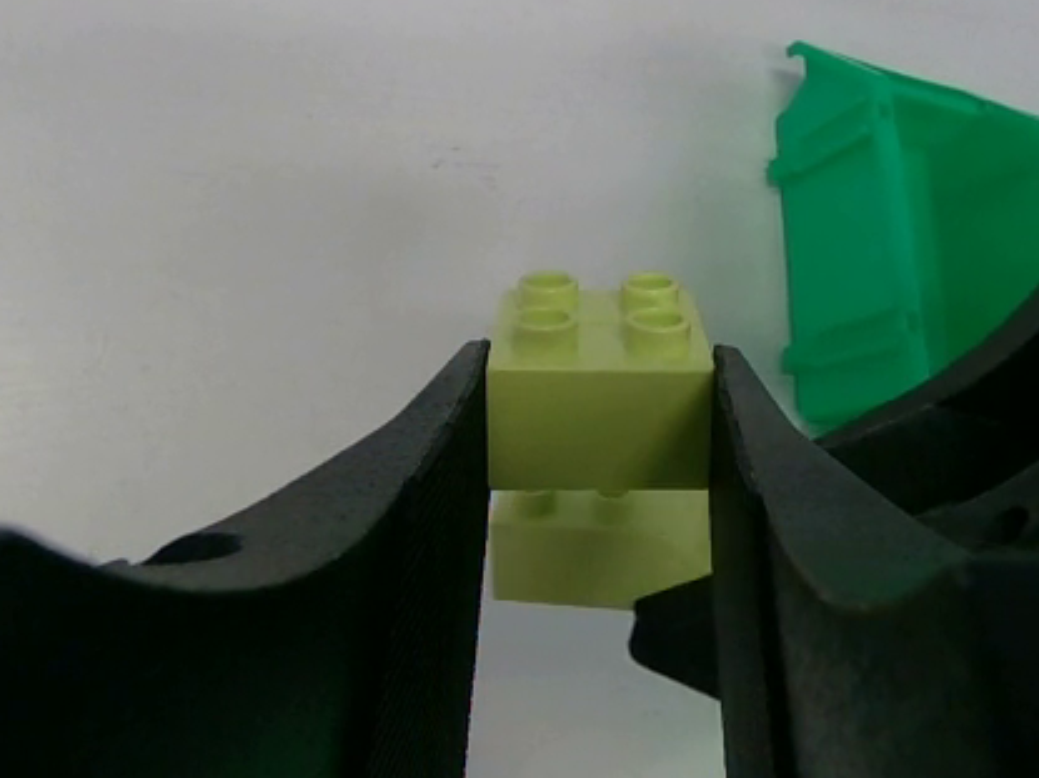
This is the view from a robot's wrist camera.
<question>As the image shows it, is the green tray at x=935, y=201 left or right of the square yellow-green lego at x=602, y=376?</question>
<answer>Right.</answer>
<question>From what you can see, is the square yellow-green lego at x=602, y=376 too wide to fit between fingers opened to 2 cm?</question>
<answer>Yes.</answer>
<question>With respect to the image's vertical axis, is the square yellow-green lego at x=602, y=376 displaced down or up from the green tray at x=935, y=201?</question>
<answer>Down.</answer>
<question>Relative to the green tray at x=935, y=201, is the square yellow-green lego at x=602, y=376 farther from or closer to the camera?</question>
<answer>Closer.</answer>
